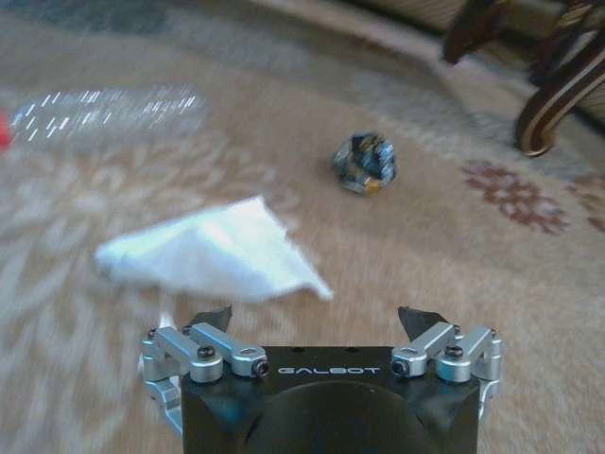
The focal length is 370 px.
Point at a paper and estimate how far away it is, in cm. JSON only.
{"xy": [208, 251], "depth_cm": 29.6}
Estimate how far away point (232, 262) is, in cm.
29.7
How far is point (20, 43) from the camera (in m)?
0.546
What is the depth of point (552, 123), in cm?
82.8
